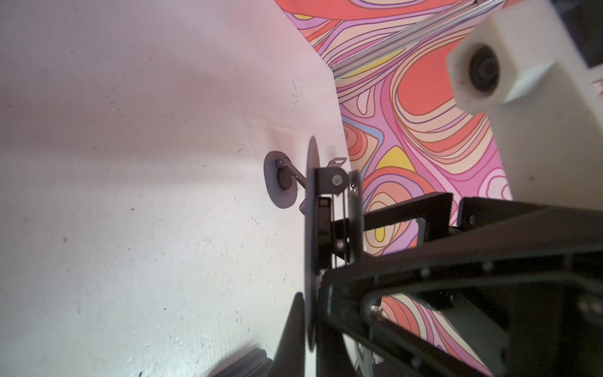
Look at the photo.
From the fingertips, how would one move along the gripper's axes to arrive at the disc at [311, 173]? Measure in centimetres. -> right 0.4, then up 5.1, then forward 2.2
